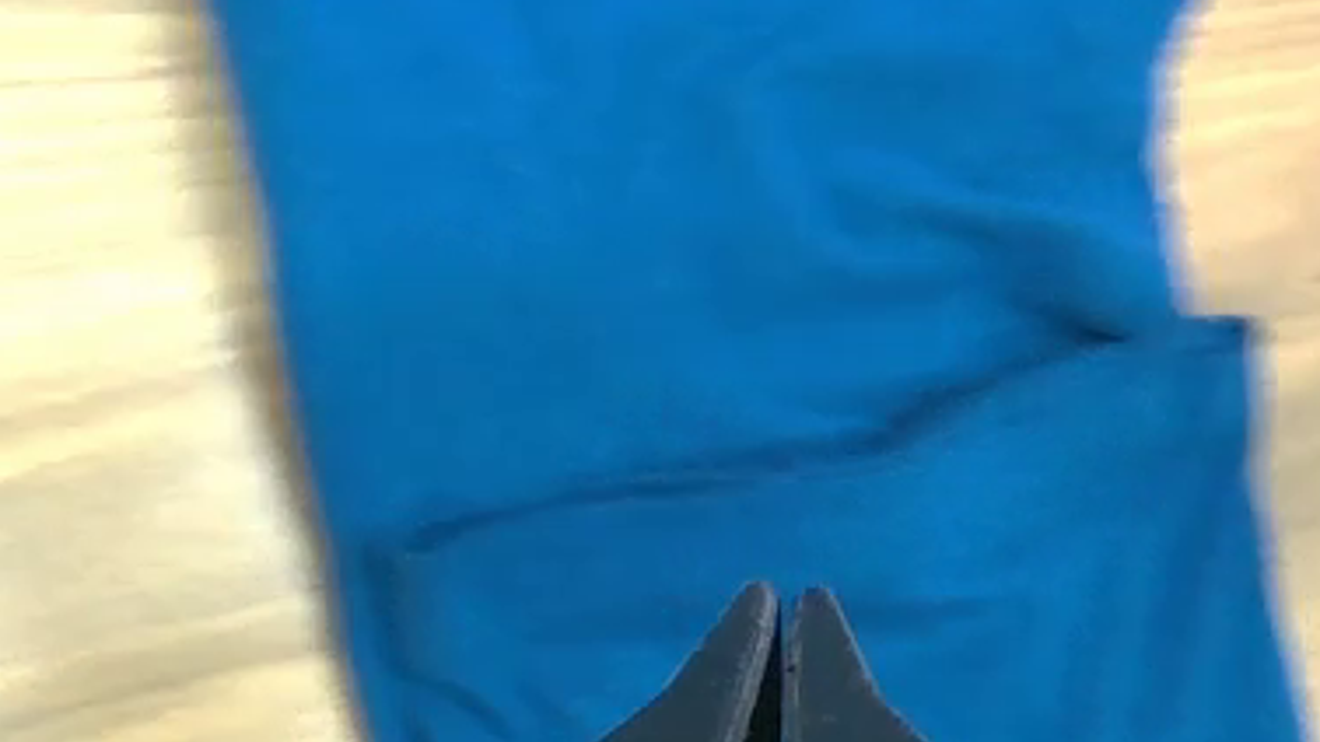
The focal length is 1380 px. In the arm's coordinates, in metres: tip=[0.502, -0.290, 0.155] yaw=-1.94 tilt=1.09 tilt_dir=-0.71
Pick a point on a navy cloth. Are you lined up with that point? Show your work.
Navy cloth: at (695, 40)
Going straight down, the gripper lands at: (442, 610)
Gap right in the image ~ 0.050 m
Gap up in the image ~ 0.121 m
Image right, in the arm's axes = (cos(yaw), sin(yaw)) = (cos(-1.94), sin(-1.94)) = (-0.361, -0.933)
Image up, in the arm's axes = (-sin(yaw), cos(yaw)) = (0.933, -0.361)
Move = gap right * image right + gap up * image up = 0.050 * (-0.361, -0.933) + 0.121 * (0.933, -0.361) = (0.095, -0.090) m
Goal = tip + move = (0.502, -0.290) + (0.095, -0.090) = (0.597, -0.380) m
Length of the move = sqrt(0.095**2 + (-0.090)**2) = 0.131 m
Lined up (within 0.02 m)? 0.131 >= 0.02, so no
